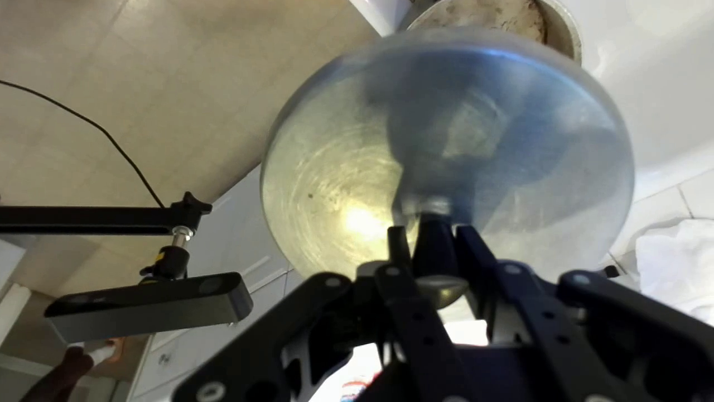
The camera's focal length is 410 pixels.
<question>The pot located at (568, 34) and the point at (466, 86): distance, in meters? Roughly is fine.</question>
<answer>0.23 m</answer>
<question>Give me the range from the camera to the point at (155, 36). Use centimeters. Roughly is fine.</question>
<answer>126 cm</answer>
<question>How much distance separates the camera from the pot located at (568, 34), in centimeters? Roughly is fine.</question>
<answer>31 cm</answer>
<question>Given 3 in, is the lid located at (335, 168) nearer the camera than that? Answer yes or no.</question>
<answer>no</answer>
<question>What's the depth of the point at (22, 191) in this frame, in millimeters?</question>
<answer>1700 mm</answer>
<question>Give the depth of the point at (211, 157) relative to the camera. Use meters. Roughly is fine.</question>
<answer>1.59 m</answer>
